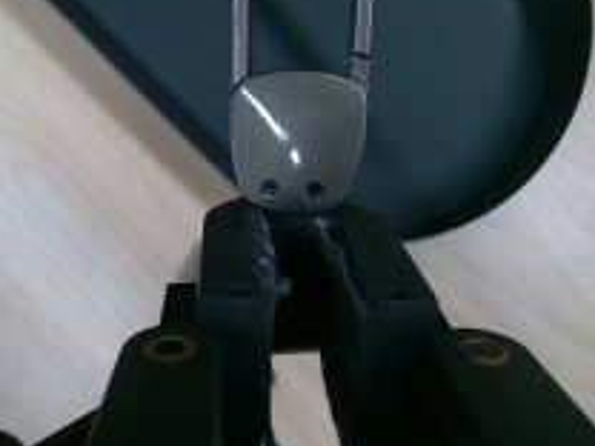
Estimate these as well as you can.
<question>What distance is point column 24, row 275 from the camera at?
A: 14.0cm
B: 24.2cm
C: 41.6cm</question>
<answer>B</answer>
<question>Work out how far point column 184, row 155 is from the camera's viewpoint.
A: 24.8cm
B: 17.5cm
C: 12.3cm</question>
<answer>A</answer>
<question>Pick the farther one: point column 341, row 121 or point column 10, row 341.
A: point column 10, row 341
B: point column 341, row 121</question>
<answer>A</answer>
<question>What's the distance to point column 4, row 158 from the camera position?
A: 10.8cm
B: 23.8cm
C: 16.0cm
D: 35.3cm</question>
<answer>B</answer>
<question>quick check: point column 141, row 30 or point column 390, row 427 closer to cam?
A: point column 390, row 427
B: point column 141, row 30</question>
<answer>A</answer>
<question>Estimate how far point column 341, row 121 lies from point column 24, row 275 in the physical scene.
A: 30.6cm
B: 49.4cm
C: 18.9cm
D: 80.0cm</question>
<answer>C</answer>
<question>How far is it from point column 141, row 30 over to point column 10, row 341?
A: 13.6cm
B: 23.4cm</question>
<answer>A</answer>
